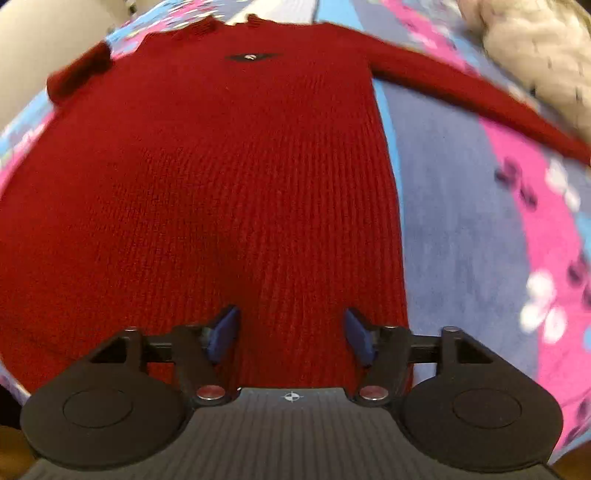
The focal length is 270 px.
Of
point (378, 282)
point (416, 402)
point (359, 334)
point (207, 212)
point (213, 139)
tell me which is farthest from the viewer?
point (213, 139)

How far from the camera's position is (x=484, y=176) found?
23.3 centimetres

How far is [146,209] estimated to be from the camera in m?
0.193

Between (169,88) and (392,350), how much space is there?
360 mm

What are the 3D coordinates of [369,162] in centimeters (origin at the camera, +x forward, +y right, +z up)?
(20.9, 6.2, 6.7)

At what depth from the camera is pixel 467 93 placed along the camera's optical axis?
0.936 feet

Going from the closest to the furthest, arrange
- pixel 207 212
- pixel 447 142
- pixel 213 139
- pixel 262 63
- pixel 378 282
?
pixel 378 282
pixel 207 212
pixel 213 139
pixel 447 142
pixel 262 63

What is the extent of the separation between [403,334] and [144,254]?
16.8cm

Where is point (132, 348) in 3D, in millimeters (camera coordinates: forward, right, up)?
(74, -51, -33)

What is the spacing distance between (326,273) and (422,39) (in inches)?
25.47

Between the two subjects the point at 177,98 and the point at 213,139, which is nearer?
the point at 213,139

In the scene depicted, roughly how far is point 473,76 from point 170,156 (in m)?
0.467

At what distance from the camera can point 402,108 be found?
285mm

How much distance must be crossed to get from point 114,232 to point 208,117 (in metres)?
0.142

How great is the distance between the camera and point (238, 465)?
0.036 m

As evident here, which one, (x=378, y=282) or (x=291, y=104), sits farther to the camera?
(x=291, y=104)

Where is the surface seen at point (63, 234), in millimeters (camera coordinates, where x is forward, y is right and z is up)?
(187, -206, 10)

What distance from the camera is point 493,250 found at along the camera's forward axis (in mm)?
192

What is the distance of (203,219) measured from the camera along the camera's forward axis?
185 mm

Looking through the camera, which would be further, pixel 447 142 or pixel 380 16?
pixel 380 16

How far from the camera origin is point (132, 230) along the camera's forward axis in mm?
185

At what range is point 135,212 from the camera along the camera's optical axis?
0.632 ft

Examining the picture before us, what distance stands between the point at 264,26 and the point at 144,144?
13.84 inches
